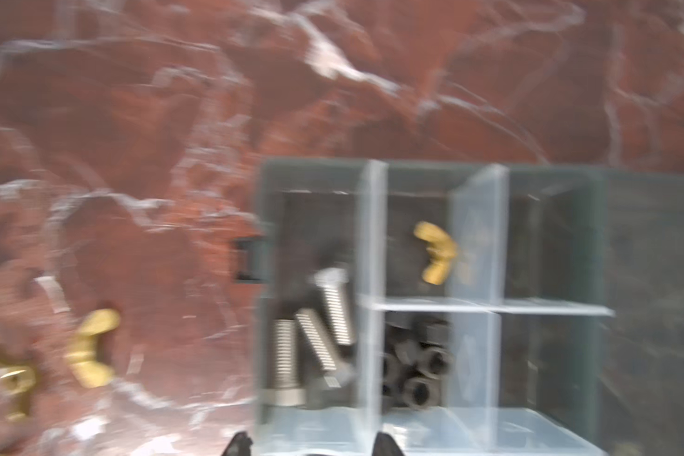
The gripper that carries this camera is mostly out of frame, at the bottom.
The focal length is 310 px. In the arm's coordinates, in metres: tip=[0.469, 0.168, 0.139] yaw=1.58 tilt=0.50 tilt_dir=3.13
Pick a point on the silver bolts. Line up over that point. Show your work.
Silver bolts: at (322, 345)
Where the gripper would land: (310, 352)
Offset right in the picture ~ 0.007 m
Offset up in the picture ~ 0.007 m
Picture right, in the arm's axes = (cos(yaw), sin(yaw)) = (cos(1.58), sin(1.58)) = (-0.009, 1.000)
Picture up, in the arm's axes = (-sin(yaw), cos(yaw)) = (-1.000, -0.009)
Move = offset right * picture right + offset up * picture up = 0.007 * (-0.009, 1.000) + 0.007 * (-1.000, -0.009) = (-0.007, 0.007) m
Goal = tip + move = (0.469, 0.168) + (-0.007, 0.007) = (0.462, 0.175) m
Distance to move = sqrt((-0.007)**2 + 0.007**2) = 0.010 m
Already lined up (within 0.02 m)? 0.010 < 0.02, so yes
